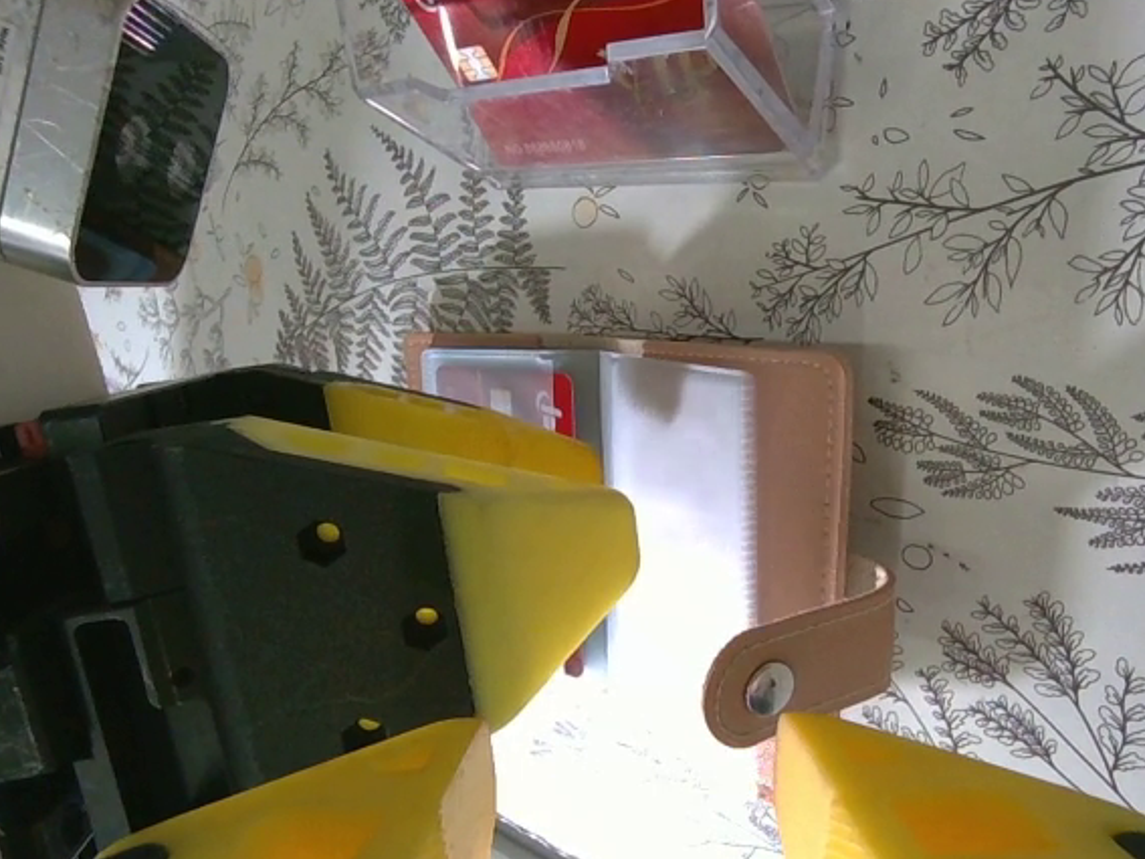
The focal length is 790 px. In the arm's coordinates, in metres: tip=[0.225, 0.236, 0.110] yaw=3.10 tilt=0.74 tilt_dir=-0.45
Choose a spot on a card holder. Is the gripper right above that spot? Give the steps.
Card holder: at (824, 627)
Spot straight below the gripper: (819, 631)
Gap right in the image ≈ -0.001 m
Gap up in the image ≈ -0.001 m
Image right, in the arm's axes = (cos(yaw), sin(yaw)) = (cos(3.10), sin(3.10)) = (-0.999, 0.042)
Image up, in the arm's axes = (-sin(yaw), cos(yaw)) = (-0.042, -0.999)
Move = gap right × image right + gap up × image up = -0.001 × (-0.999, 0.042) + (-0.001) × (-0.042, -0.999) = (0.001, 0.001) m
New position = tip + move = (0.225, 0.236) + (0.001, 0.001) = (0.226, 0.237) m
Distance to move = √(0.001² + 0.001²) = 0.001 m
Lined up (within 0.02 m)? 0.001 < 0.02, so yes
